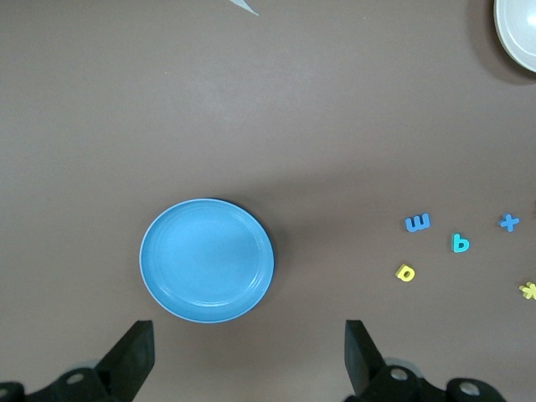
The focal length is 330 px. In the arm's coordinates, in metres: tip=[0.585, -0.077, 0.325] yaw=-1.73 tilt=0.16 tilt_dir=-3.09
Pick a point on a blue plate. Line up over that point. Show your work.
Blue plate: at (207, 253)
Spot straight below the gripper: (255, 192)
Error right in the image ~ -0.077 m
Error up in the image ~ -0.091 m
Image right, in the arm's axes = (cos(yaw), sin(yaw)) = (cos(-1.73), sin(-1.73)) = (-0.159, -0.987)
Image up, in the arm's axes = (-sin(yaw), cos(yaw)) = (0.987, -0.159)
Move = error right * image right + error up * image up = -0.077 * (-0.159, -0.987) + (-0.091) * (0.987, -0.159) = (-0.078, 0.090) m
New position = tip + move = (0.585, -0.077) + (-0.078, 0.090) = (0.507, 0.013) m
Length of the move = sqrt((-0.078)**2 + 0.090**2) = 0.119 m
Lined up before moving (within 0.02 m)? 0.119 >= 0.02, so no
